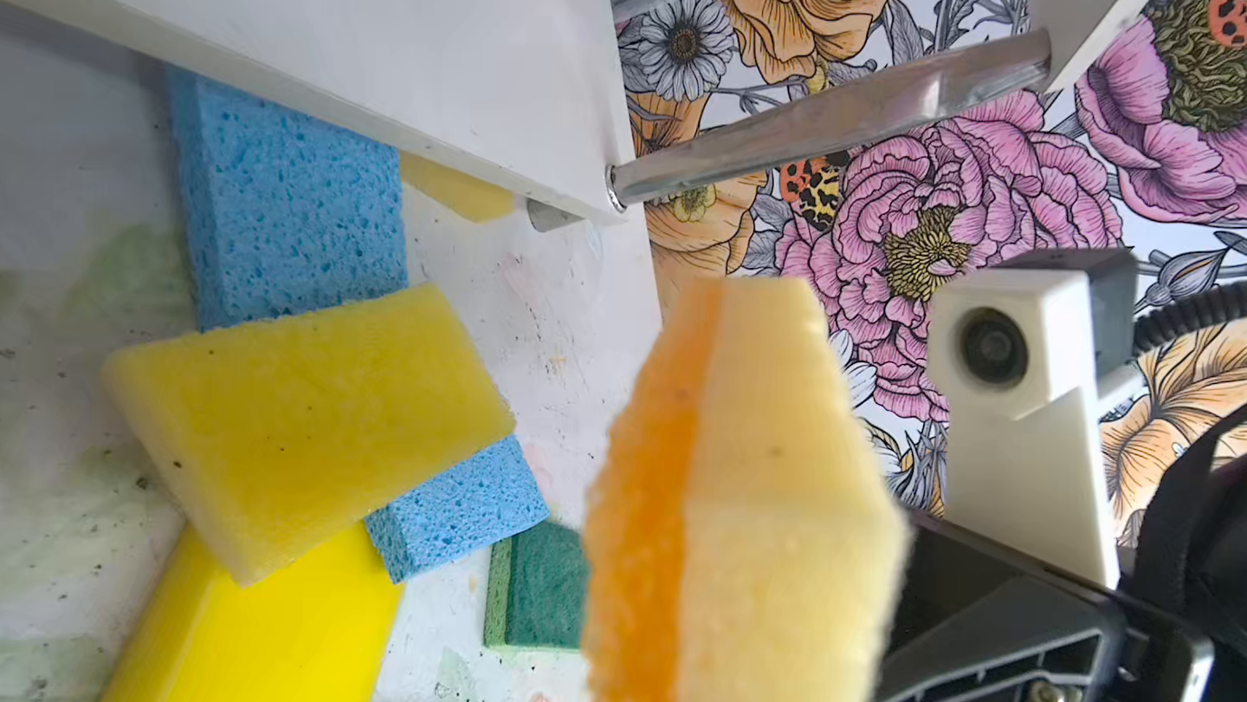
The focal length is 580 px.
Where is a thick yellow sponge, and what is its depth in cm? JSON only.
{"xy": [300, 418], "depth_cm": 19.0}
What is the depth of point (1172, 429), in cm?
62.7
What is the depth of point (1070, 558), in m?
0.161
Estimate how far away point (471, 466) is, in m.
0.287
